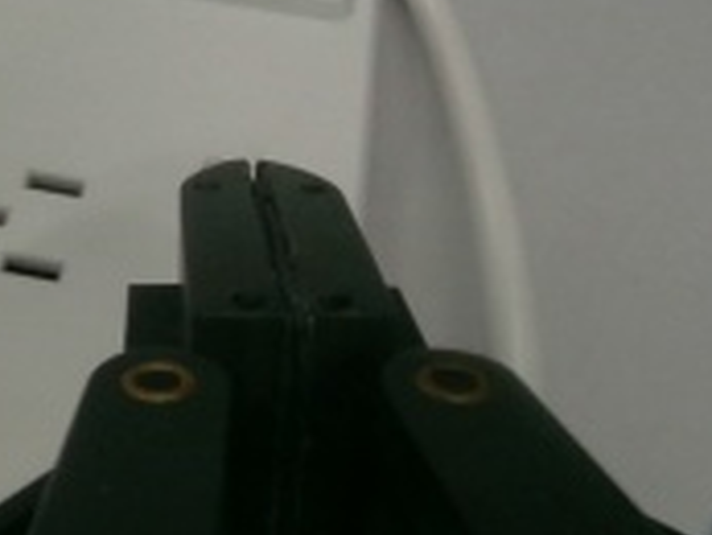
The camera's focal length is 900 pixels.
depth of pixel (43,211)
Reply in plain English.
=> Relative to the camera, pixel (43,211) sits at a depth of 114 millimetres.
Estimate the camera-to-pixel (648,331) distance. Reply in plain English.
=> From the viewpoint of this photo, pixel (648,331) is 158 millimetres away.
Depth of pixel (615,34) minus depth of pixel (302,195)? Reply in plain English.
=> Relative to pixel (302,195), pixel (615,34) is further back by 87 millimetres.
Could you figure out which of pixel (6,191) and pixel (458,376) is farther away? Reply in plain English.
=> Depth comparison of pixel (6,191) and pixel (458,376): the farther is pixel (6,191).
